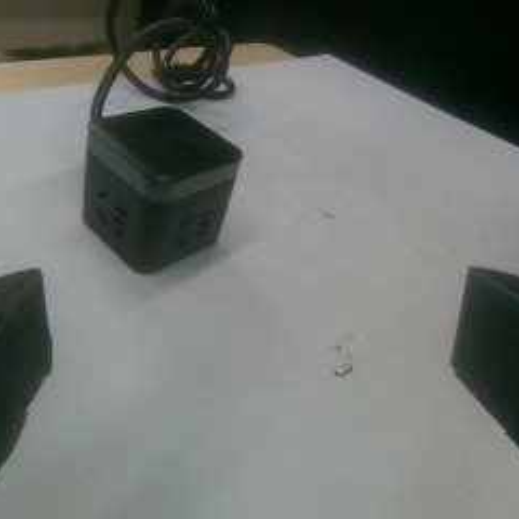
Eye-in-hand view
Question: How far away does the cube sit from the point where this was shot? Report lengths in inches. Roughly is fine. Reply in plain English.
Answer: Close to 8 in.

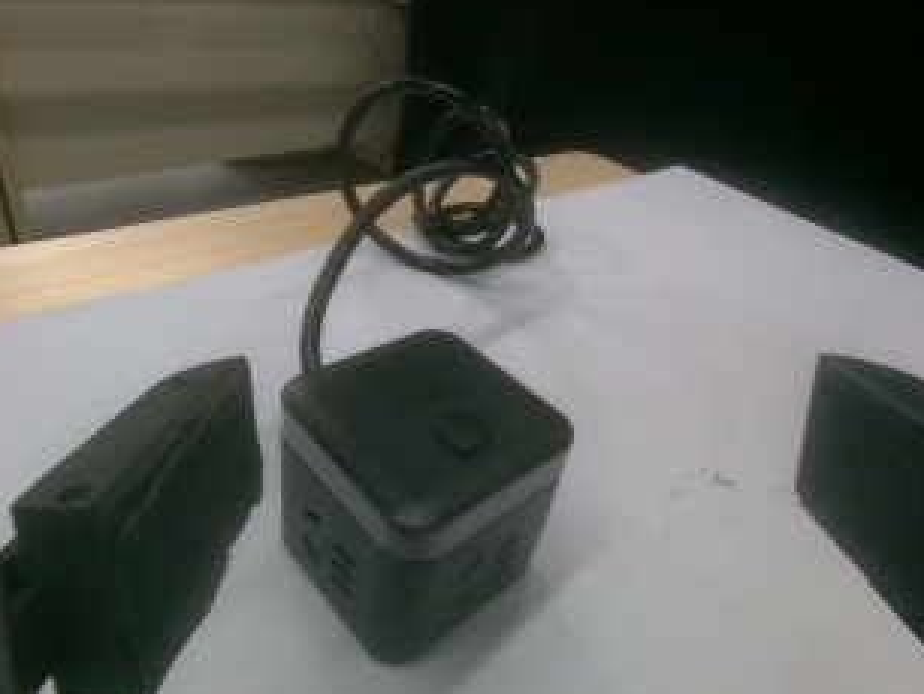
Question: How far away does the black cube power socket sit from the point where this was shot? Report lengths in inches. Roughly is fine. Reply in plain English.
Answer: Close to 6 in.

